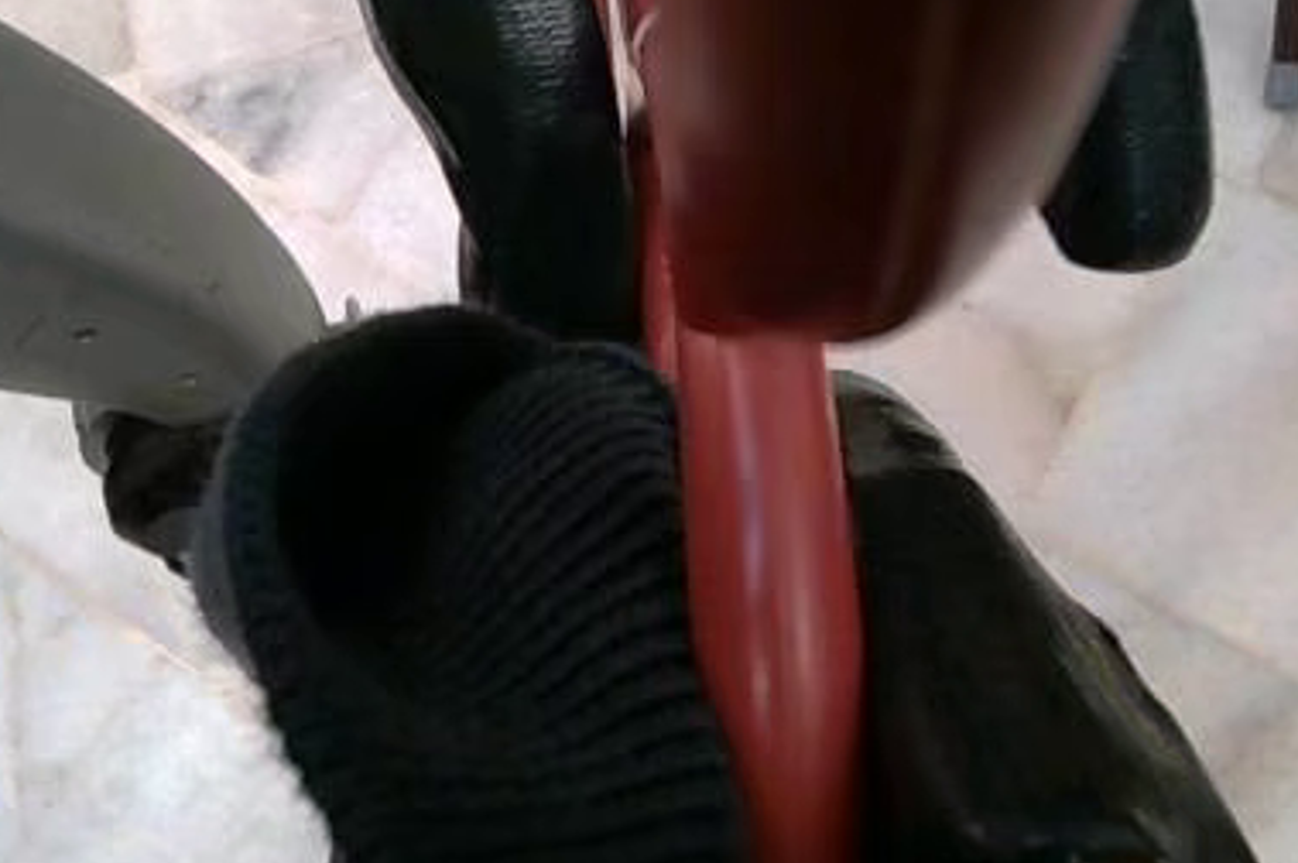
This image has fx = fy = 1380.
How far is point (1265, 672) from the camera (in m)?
0.754
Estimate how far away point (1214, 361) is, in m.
0.835
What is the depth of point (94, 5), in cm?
106.9
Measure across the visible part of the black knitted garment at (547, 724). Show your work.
True size: about 1.7 cm
Endpoints: (296, 765), (702, 700)
Size in pixels = sqrt((702 - 296)^2 + (765 - 700)^2) = 411 px
